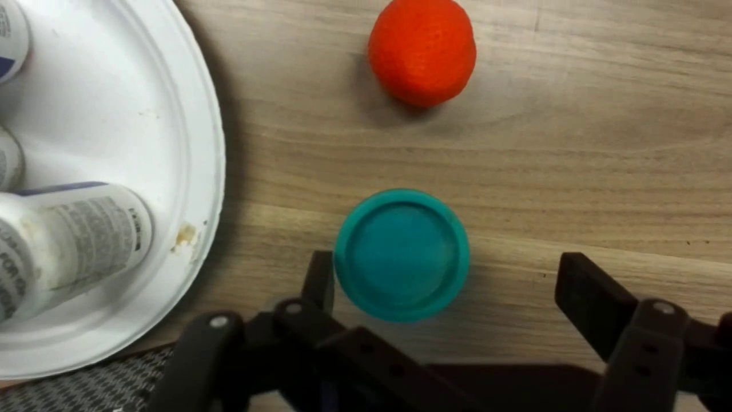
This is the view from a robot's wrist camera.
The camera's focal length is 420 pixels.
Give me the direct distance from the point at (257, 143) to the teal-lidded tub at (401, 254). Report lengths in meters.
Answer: 0.092 m
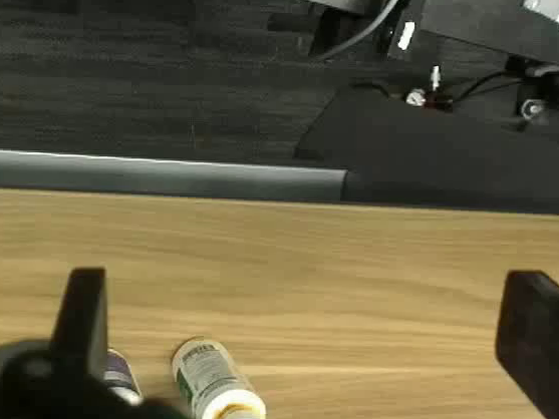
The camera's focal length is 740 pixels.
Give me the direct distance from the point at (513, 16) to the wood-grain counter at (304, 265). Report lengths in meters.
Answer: 0.319 m
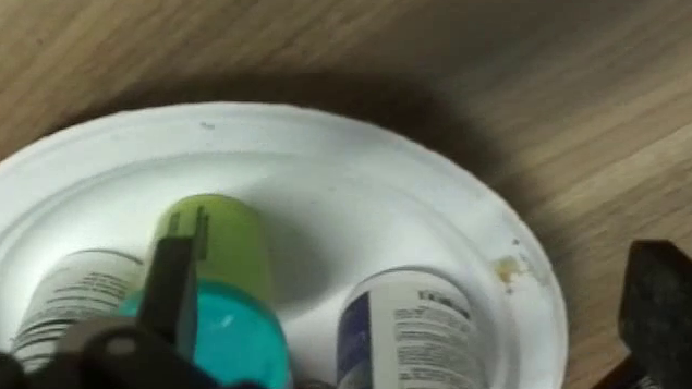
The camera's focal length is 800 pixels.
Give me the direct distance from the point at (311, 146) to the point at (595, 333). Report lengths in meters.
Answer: 0.136 m
